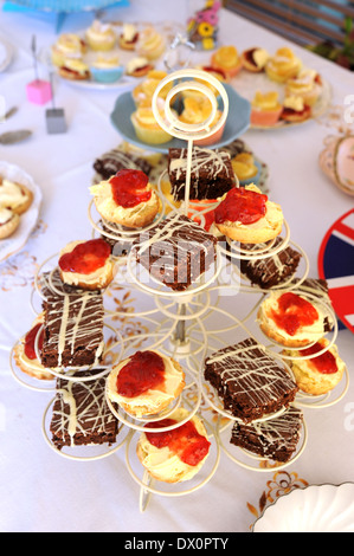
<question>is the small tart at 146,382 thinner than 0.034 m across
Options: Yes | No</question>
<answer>No</answer>
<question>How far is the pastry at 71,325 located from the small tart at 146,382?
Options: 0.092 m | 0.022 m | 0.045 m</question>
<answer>0.092 m</answer>
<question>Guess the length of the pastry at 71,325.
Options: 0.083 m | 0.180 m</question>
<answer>0.083 m</answer>
